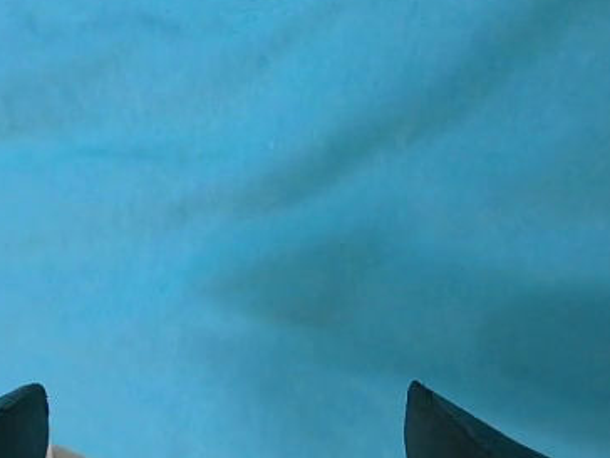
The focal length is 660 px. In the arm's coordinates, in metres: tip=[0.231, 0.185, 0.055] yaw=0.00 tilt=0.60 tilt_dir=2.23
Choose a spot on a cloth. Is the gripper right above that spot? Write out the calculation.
Cloth: pixel (220, 182)
Going straight down, the gripper lands at: (286, 330)
Gap right in the image ≈ -0.019 m
Gap up in the image ≈ 0.040 m
Image right, in the arm's axes = (cos(yaw), sin(yaw)) = (cos(0.00), sin(0.00)) = (1.000, 0.000)
Image up, in the arm's axes = (-sin(yaw), cos(yaw)) = (0.000, 1.000)
Move = gap right × image right + gap up × image up = -0.019 × (1.000, 0.000) + 0.040 × (0.000, 1.000) = (-0.019, 0.040) m
Target = tip + move = (0.231, 0.185) + (-0.019, 0.040) = (0.212, 0.225) m
Distance to move = √((-0.019)² + 0.040²) = 0.044 m
Lined up (within 0.02 m)? 0.044 ≥ 0.02, so no
